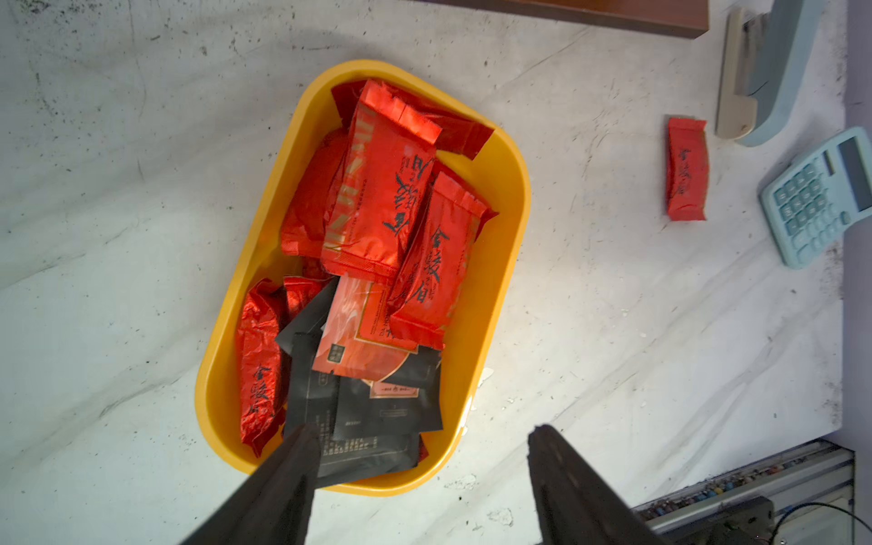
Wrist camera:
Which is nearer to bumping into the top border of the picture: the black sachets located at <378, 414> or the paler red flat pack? The paler red flat pack.
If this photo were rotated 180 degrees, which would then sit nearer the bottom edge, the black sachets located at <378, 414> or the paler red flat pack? The paler red flat pack.
